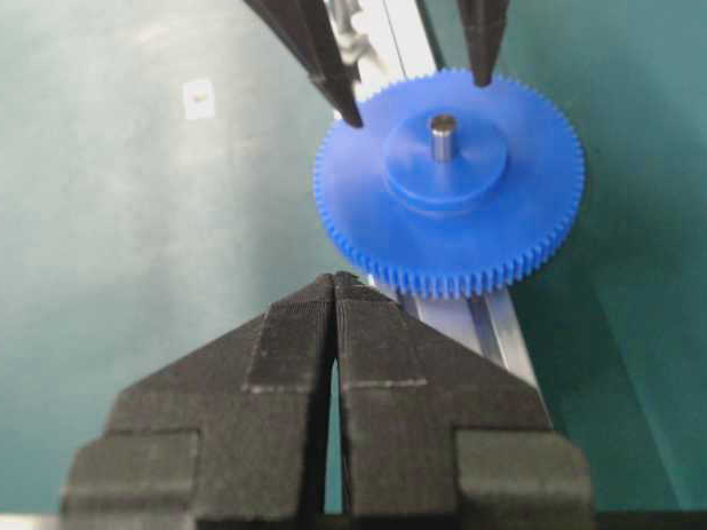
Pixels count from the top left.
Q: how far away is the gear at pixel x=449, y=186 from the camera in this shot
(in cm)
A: From the viewpoint of this photo, the gear at pixel x=449, y=186 is 31.4 centimeters away.
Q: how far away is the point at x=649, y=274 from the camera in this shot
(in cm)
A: From the viewpoint of this photo, the point at x=649, y=274 is 34.3 centimeters away.
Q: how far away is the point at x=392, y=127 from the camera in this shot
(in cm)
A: From the viewpoint of this photo, the point at x=392, y=127 is 34.7 centimeters away.
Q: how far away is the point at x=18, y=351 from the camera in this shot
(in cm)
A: From the viewpoint of this photo, the point at x=18, y=351 is 37.5 centimeters away.
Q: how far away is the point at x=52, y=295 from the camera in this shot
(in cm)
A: From the viewpoint of this photo, the point at x=52, y=295 is 39.0 centimeters away.
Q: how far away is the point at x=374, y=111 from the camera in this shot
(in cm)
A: From the viewpoint of this photo, the point at x=374, y=111 is 35.5 centimeters away.
